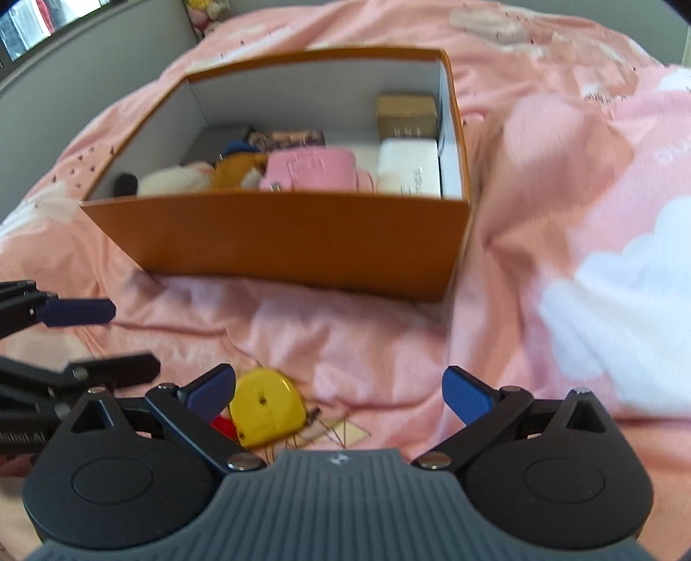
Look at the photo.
* **nearest to cam (point (541, 321)|point (473, 543)):** Point (473, 543)
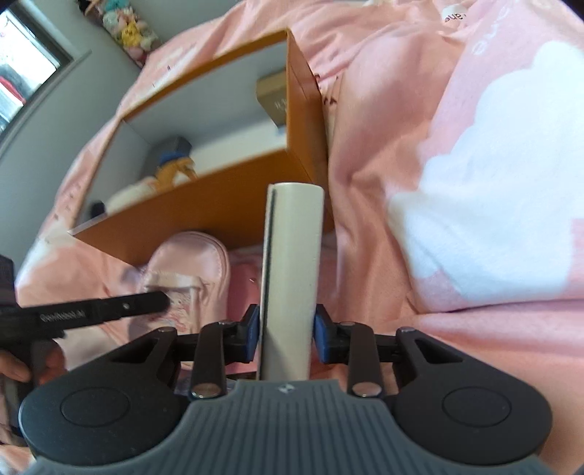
* **nearest to cam (point (127, 151)|point (305, 303)):** Point (305, 303)
